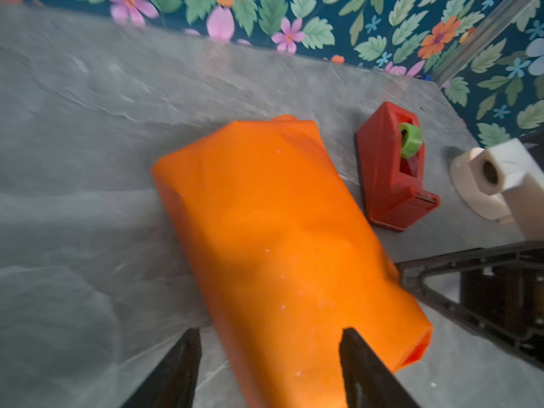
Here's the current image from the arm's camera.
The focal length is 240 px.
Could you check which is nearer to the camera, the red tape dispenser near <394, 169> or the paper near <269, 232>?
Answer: the paper
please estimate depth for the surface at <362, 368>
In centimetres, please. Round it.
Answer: approximately 7 centimetres
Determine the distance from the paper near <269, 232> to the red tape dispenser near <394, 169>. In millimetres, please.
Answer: approximately 209 millimetres
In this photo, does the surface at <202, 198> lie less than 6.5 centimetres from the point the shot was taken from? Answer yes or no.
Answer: no
